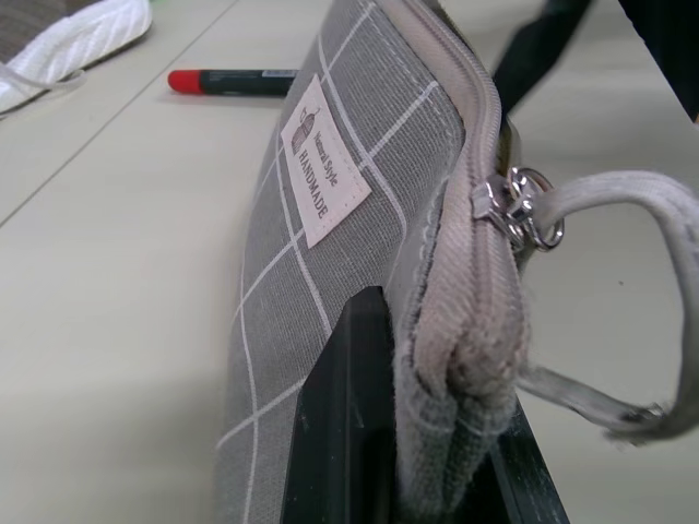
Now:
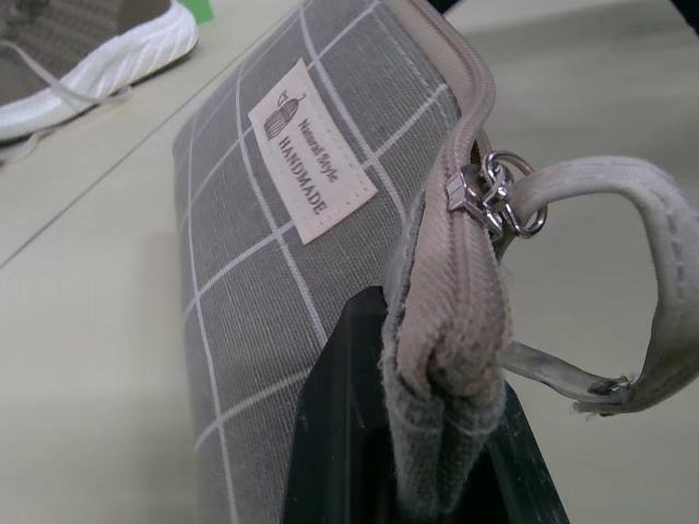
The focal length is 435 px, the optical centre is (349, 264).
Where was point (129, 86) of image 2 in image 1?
[82, 70]
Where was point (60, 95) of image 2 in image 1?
[8, 80]
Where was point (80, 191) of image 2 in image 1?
[39, 182]
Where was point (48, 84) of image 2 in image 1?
out of view
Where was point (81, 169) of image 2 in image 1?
[38, 159]
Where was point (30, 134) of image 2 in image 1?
out of view
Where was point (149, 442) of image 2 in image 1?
[128, 421]
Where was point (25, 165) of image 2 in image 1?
out of view
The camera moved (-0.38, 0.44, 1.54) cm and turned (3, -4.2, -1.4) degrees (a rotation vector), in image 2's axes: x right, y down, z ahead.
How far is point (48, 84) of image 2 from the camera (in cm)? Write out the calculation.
Match in image 1: out of view, so can't triangulate
Depth ≈ 34.4 cm
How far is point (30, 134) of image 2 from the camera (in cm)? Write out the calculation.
Match in image 1: out of view, so can't triangulate
Depth ≈ 34.8 cm
